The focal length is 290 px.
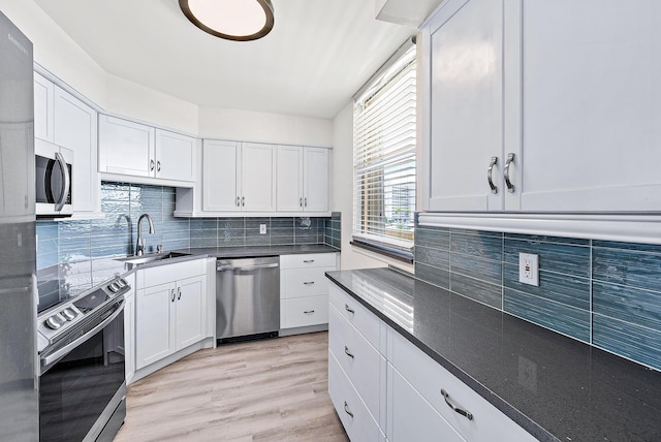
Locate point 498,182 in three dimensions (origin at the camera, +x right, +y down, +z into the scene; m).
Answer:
(0.54, -0.13, 0.94)

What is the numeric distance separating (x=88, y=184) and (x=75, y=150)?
27cm

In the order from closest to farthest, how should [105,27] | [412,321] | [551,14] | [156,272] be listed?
[551,14] < [412,321] < [105,27] < [156,272]

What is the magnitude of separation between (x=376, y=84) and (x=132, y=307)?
2.64 metres

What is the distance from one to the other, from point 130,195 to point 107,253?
0.59 metres

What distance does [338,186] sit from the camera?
3.40 meters

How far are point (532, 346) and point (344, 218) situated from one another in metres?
2.36

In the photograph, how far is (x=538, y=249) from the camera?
1.10 meters

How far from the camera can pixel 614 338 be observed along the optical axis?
34.2 inches

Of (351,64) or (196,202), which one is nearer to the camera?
(351,64)

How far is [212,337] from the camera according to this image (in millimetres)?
2902

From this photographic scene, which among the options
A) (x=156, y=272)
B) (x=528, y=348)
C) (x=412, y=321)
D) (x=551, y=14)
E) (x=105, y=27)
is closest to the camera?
(x=551, y=14)

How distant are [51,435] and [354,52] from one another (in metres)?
2.66

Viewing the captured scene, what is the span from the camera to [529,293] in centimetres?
113

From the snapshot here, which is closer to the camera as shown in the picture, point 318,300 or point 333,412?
point 333,412

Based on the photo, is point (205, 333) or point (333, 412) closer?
point (333, 412)

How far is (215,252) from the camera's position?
121 inches

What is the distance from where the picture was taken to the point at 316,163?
352 centimetres

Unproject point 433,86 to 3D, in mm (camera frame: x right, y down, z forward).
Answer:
(458, -600, 1296)

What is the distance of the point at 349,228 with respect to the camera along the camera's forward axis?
307 centimetres

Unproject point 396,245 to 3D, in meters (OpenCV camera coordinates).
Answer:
(0.49, 0.18, 2.19)

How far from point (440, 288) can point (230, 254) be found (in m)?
2.12

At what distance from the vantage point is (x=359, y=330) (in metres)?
1.52
